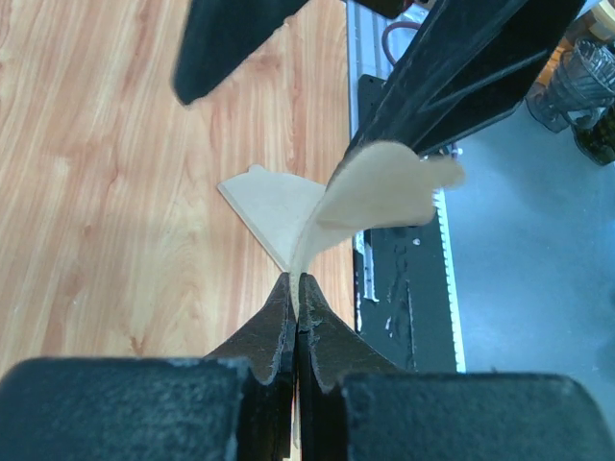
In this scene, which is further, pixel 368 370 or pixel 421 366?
pixel 421 366

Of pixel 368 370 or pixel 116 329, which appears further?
pixel 116 329

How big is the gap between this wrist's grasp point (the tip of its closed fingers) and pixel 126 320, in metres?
0.25

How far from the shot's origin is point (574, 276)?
0.57m

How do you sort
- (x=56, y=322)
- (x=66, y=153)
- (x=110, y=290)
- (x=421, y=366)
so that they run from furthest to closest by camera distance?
(x=421, y=366), (x=66, y=153), (x=110, y=290), (x=56, y=322)

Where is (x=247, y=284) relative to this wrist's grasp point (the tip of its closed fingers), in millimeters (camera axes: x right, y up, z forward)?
(-53, -33, 246)

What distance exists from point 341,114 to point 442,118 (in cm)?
40.2

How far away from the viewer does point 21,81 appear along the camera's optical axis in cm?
38.4

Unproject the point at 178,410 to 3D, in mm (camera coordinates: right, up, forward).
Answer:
(-10, -13, 31)

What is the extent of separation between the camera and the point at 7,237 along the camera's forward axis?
0.33 metres

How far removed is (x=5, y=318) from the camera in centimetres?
31.1

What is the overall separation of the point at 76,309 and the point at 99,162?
0.453 ft

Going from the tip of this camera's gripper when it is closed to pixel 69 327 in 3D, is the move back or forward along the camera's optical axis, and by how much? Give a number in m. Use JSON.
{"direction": "forward", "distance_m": 0.176}

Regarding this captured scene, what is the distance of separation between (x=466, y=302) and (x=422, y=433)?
1.616 feet

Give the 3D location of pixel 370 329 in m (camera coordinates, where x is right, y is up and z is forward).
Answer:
(0.064, -0.102, 0.425)

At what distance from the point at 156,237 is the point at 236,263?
0.256 feet

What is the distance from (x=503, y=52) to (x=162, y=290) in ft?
1.05

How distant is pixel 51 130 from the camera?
37.8 cm

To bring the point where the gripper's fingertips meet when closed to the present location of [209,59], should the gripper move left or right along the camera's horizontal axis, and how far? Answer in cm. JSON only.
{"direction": "left", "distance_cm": 3.0}

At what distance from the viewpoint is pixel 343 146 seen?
0.51m

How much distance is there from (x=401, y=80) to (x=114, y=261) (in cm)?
32.2

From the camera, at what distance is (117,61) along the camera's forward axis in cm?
43.1

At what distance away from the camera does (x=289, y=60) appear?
0.53 metres

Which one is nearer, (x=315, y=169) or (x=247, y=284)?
(x=247, y=284)

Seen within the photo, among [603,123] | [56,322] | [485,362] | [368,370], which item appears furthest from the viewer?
[603,123]

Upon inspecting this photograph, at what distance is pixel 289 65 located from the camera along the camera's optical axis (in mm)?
521

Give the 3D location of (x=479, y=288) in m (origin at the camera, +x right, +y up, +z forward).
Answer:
(0.207, -0.070, 0.500)
